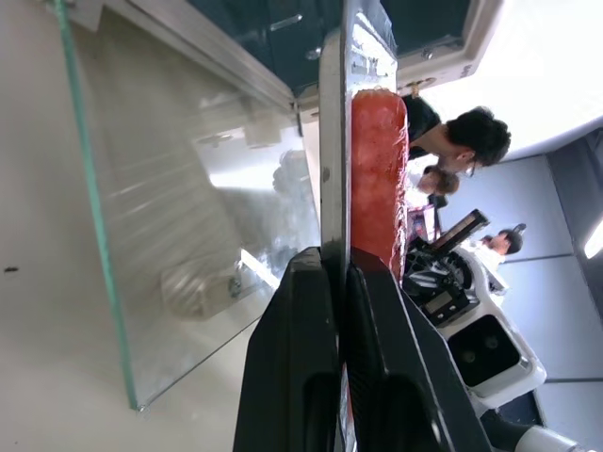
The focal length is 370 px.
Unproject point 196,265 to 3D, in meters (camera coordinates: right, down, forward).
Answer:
(-0.047, 0.017, 0.165)

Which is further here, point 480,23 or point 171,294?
point 480,23

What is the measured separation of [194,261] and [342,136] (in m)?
0.107

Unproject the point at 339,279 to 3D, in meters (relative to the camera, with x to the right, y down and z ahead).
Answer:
(0.008, 0.011, 0.079)

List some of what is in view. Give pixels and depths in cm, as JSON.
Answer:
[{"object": "open door", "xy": [188, 235], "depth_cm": 16.3}]

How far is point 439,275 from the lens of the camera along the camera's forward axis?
0.234m

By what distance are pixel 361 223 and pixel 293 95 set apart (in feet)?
0.769

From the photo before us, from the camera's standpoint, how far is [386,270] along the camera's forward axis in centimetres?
7.5

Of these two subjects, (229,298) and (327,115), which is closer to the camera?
(327,115)

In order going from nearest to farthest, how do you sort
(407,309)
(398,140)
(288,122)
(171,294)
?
(407,309), (398,140), (171,294), (288,122)

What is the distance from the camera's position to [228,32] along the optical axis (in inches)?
8.78

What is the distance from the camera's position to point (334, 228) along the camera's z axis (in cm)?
8.2

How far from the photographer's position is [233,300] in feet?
0.619

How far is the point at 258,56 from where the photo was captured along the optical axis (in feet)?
0.848

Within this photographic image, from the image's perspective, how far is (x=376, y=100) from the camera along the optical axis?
3.87 inches

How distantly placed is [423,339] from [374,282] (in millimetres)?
13

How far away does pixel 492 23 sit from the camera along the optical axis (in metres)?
0.265

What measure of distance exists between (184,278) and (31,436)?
7.2cm
